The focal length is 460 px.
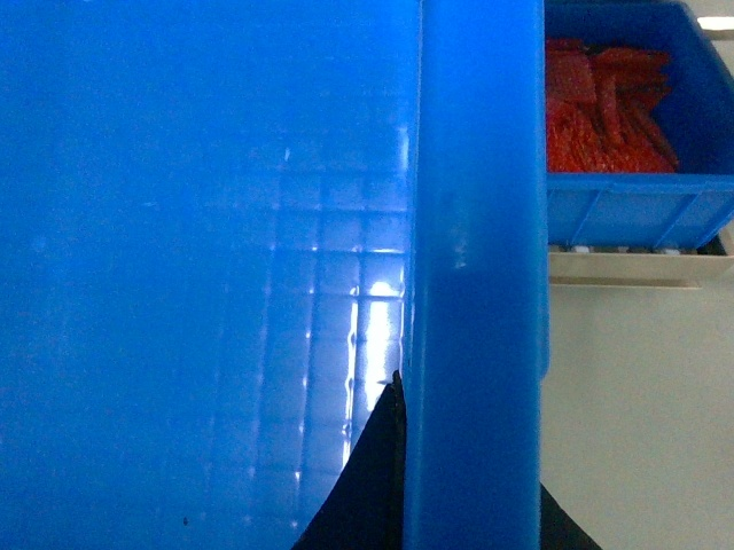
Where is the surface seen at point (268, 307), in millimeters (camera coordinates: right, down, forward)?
(-50, 11, 217)

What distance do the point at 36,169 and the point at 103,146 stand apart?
42 mm

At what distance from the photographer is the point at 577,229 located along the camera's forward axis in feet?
2.335

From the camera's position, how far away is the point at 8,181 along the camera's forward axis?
24.7cm

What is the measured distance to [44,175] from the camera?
0.244 metres

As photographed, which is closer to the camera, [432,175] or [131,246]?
[432,175]

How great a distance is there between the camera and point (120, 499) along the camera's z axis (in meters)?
0.207

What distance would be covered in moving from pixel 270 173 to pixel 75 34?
0.141m

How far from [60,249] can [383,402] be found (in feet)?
0.741

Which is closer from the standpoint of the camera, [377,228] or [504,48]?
[504,48]

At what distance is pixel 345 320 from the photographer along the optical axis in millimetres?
218

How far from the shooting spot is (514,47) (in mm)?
66

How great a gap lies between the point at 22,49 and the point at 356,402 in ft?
0.855

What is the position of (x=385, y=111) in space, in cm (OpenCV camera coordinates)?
(0.5, -8.6, 22.8)

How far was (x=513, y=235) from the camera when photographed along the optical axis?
6.3cm

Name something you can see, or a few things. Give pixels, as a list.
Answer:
- rail (625, 269)

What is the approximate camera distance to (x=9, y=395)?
224 mm

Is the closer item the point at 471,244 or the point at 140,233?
the point at 471,244
